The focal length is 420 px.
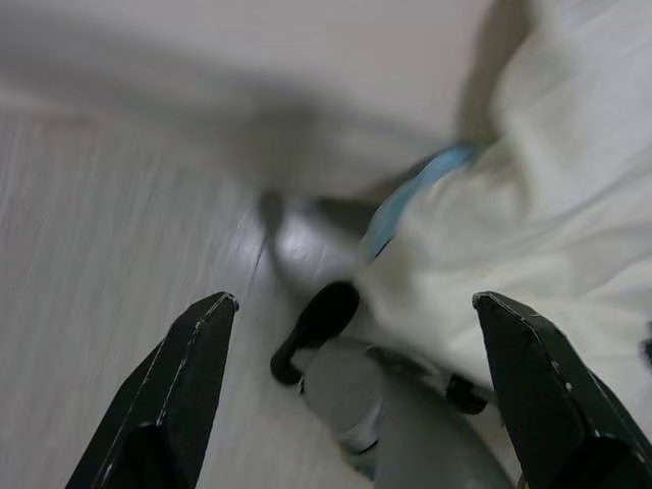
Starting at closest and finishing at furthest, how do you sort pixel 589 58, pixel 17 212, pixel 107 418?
1. pixel 107 418
2. pixel 589 58
3. pixel 17 212

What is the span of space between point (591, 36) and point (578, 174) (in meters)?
0.050

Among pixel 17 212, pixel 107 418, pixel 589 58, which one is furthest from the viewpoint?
pixel 17 212

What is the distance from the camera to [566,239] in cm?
18.1

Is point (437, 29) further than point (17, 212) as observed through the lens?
No

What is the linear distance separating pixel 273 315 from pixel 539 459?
2.085ft

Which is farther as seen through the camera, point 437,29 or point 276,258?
point 276,258

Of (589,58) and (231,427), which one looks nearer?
(589,58)

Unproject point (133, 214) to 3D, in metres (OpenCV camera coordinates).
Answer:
(-0.317, -0.043, 0.677)

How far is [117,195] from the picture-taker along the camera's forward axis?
0.675 m

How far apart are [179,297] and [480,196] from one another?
60.6cm

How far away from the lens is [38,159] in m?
0.667

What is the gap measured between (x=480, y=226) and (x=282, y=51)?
0.126m

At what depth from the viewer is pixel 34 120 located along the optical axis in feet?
2.182

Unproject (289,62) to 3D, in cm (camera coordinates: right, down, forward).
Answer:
(-1.9, -8.9, 20.6)

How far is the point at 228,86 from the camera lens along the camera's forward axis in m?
0.221

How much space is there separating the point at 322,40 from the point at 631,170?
0.146 m

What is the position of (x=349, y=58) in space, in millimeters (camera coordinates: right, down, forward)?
(11, -91, 208)

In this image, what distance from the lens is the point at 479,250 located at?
7.25 inches

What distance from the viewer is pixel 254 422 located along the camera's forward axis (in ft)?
2.298

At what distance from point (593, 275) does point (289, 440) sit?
24.93 inches

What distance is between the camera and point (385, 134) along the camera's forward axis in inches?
8.94

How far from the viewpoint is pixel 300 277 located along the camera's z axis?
0.696 m
